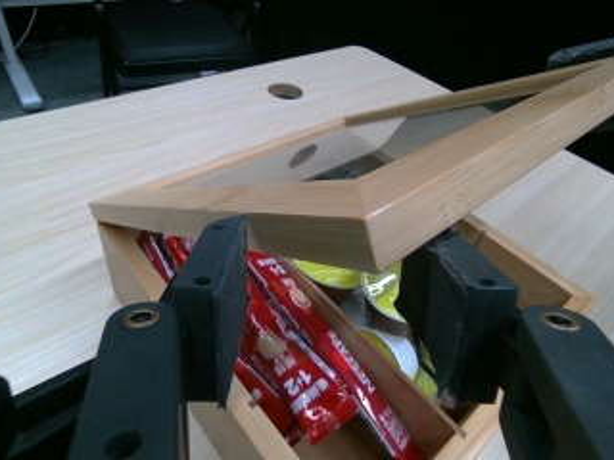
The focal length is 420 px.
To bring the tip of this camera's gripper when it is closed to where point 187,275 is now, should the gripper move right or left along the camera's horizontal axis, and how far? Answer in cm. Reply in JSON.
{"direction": "left", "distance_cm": 2.7}

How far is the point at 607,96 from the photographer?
17.4 centimetres

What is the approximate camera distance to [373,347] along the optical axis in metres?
0.221

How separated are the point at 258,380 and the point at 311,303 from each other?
0.179ft

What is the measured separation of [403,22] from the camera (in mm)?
1332

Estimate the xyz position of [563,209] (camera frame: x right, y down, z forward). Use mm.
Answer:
(289, -23, 478)

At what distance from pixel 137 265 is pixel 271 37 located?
1.760 m

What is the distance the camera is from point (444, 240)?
0.091 metres

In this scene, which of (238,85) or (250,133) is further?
(238,85)

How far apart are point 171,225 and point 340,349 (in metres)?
0.114

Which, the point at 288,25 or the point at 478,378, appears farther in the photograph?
the point at 288,25

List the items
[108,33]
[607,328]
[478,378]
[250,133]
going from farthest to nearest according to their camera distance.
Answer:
[108,33] → [250,133] → [607,328] → [478,378]

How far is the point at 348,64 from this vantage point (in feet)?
2.260

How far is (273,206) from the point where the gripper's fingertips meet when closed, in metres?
0.022

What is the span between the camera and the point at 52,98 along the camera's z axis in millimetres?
1659

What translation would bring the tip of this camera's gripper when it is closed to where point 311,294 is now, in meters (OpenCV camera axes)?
(-0.003, 0.030, 0.128)

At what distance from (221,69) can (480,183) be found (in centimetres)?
125.7

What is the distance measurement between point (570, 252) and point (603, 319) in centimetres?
8.2

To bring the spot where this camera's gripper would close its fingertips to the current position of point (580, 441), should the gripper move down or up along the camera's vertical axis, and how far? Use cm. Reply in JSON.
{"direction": "down", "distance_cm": 1.7}

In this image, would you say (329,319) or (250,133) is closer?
(329,319)

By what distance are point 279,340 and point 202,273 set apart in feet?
0.463

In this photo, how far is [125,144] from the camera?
17.14 inches

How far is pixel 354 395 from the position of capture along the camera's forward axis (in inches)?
8.45

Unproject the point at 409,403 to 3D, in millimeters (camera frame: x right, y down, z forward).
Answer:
(52, 87, 211)

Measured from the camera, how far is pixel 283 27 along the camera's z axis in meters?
1.756

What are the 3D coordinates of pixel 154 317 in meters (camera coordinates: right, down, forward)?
(-0.025, 0.014, 0.067)

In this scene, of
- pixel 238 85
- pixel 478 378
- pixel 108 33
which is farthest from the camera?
pixel 108 33
